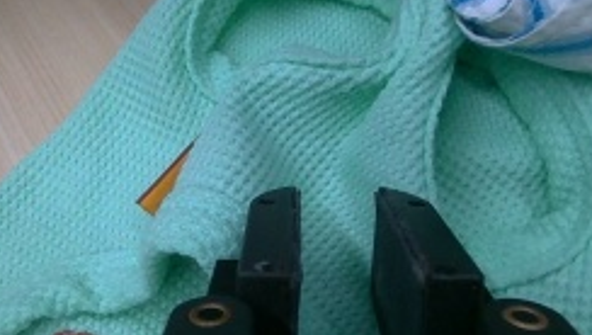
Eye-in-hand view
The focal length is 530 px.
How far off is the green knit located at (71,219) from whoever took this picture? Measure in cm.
13.7 cm
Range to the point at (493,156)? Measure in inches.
4.8 in
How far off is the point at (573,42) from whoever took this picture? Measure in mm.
116 mm
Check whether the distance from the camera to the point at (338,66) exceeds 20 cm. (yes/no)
No
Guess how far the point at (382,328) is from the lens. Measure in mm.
86 mm
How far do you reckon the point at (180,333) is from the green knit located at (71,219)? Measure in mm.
87 mm
